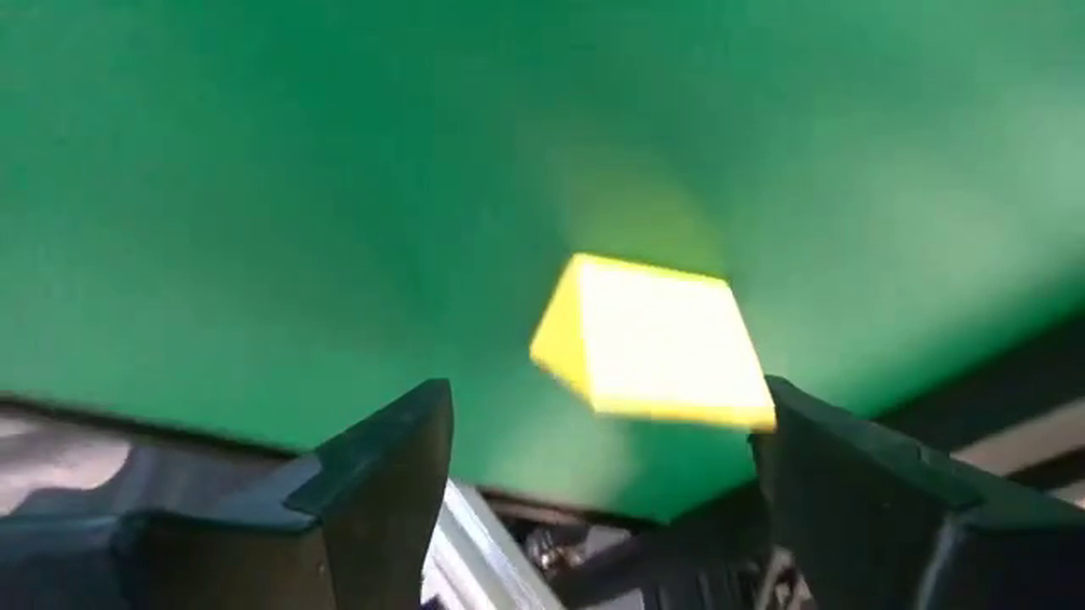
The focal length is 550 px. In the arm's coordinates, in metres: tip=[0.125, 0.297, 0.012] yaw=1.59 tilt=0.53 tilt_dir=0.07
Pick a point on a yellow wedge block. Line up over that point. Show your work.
Yellow wedge block: at (653, 339)
Where the gripper would land: (598, 324)
Error right in the picture ≈ 0.006 m
Error up in the picture ≈ 0.019 m (as if seen from straight overhead; perspective puts the point's pixel below the landing spot)
Picture right, in the arm's axes = (cos(yaw), sin(yaw)) = (cos(1.59), sin(1.59)) = (-0.019, 1.000)
Picture up, in the arm's axes = (-sin(yaw), cos(yaw)) = (-1.000, -0.019)
Move = error right * picture right + error up * picture up = 0.006 * (-0.019, 1.000) + 0.019 * (-1.000, -0.019) = (-0.019, 0.006) m
Target = tip + move = (0.125, 0.297) + (-0.019, 0.006) = (0.106, 0.303) m
Distance to move = sqrt((-0.019)^2 + 0.006^2) = 0.01992 m
Lined up before the move (within 0.02 m)? 0.01992 < 0.02, so yes
